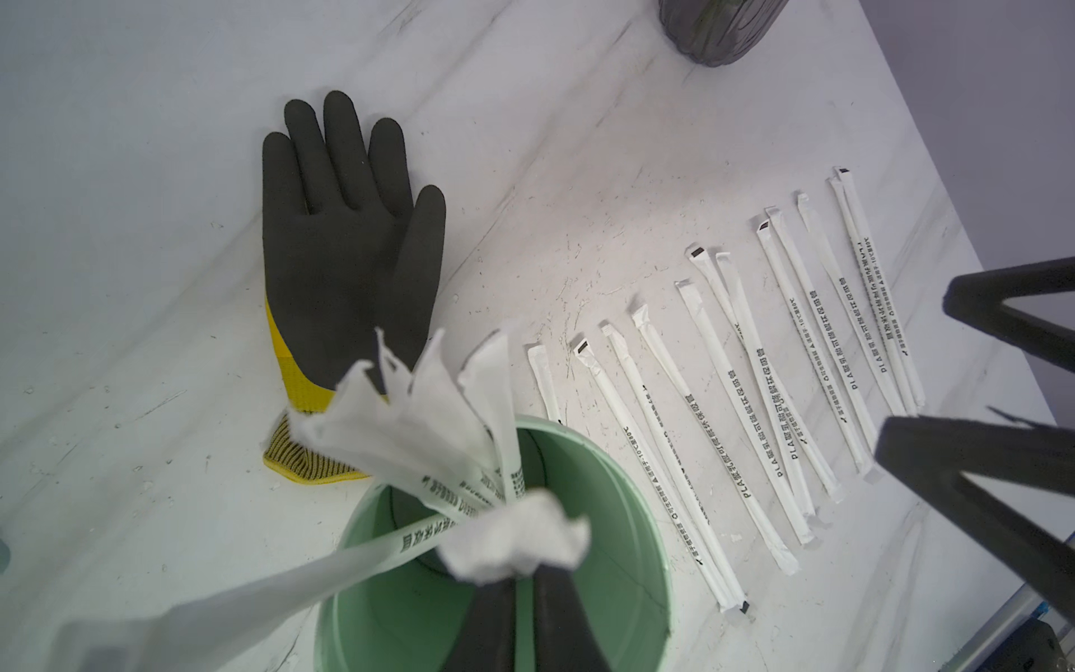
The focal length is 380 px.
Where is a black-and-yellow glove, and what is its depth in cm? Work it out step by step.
Location: (353, 241)
Edge pixels: (263, 251), (442, 251)
Apparent span = 442 - 263 = 179 px
Actual span ≈ 11.0 cm
Depth = focal length · actual span / apparent span = 380 · 11.0 / 179 = 23.4 cm
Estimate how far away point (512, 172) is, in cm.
30.0
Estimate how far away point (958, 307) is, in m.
0.15
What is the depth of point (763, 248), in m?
0.34
